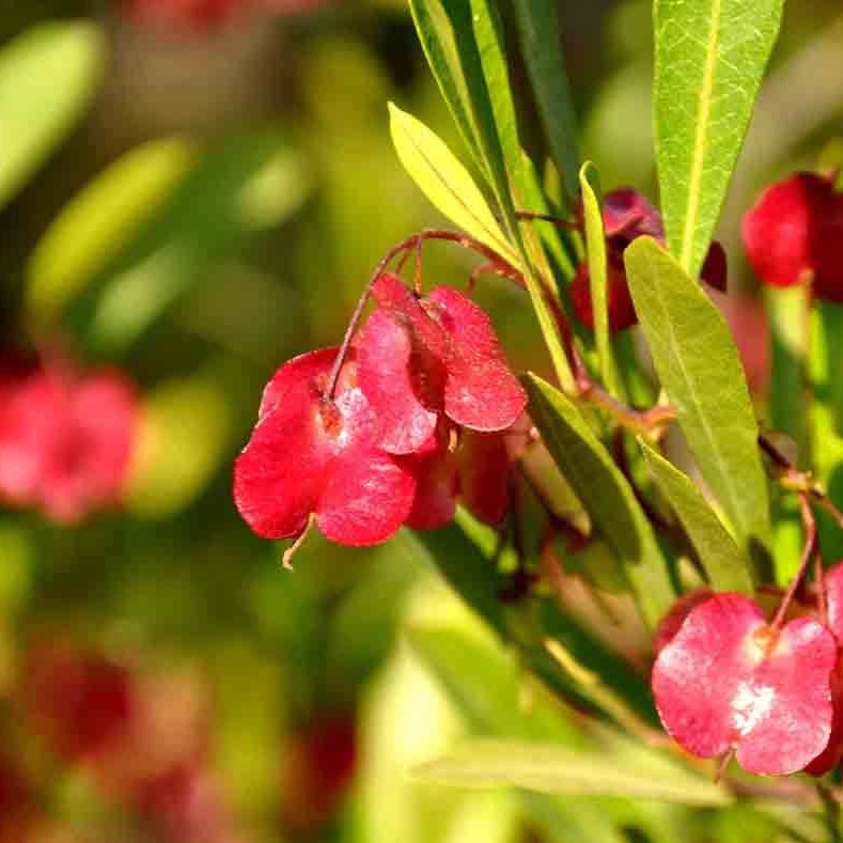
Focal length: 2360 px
- the red seed pod at column 319, row 459 distance from the cluster of red seed pod at column 386, row 424: 0.9 cm.
- sensor-to-red seed pod at column 319, row 459 distance: 23.3 cm.
- the narrow lanceolate leaf at column 560, row 774–the reddish stem at column 385, row 267 distance: 6.8 cm.
- sensor-to-spot at column 705, row 339 distance: 23.1 cm.
- nearer item, the reddish stem at column 385, row 267 vs the narrow lanceolate leaf at column 560, row 774: The reddish stem.
- measured distance the spot at column 705, row 339 to the yellow-green leaf at column 703, row 386: 0.6 cm.
- estimated depth of the cluster of red seed pod at column 386, row 424: 22.7 cm.
